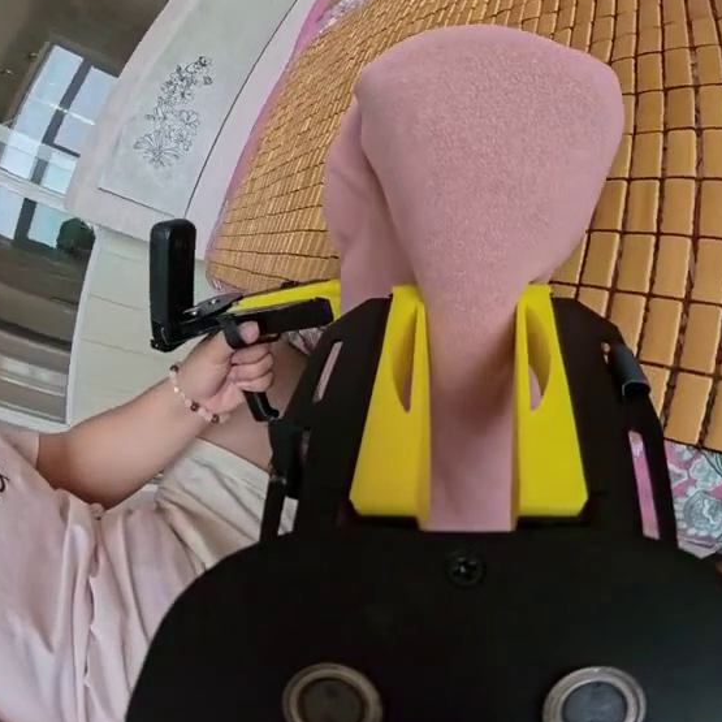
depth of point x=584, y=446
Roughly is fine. 6 cm.
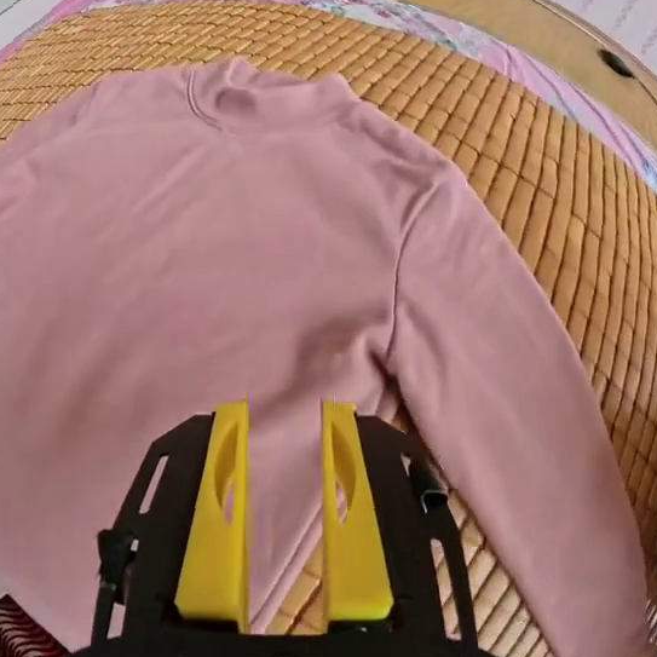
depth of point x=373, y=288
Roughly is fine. 26 cm.
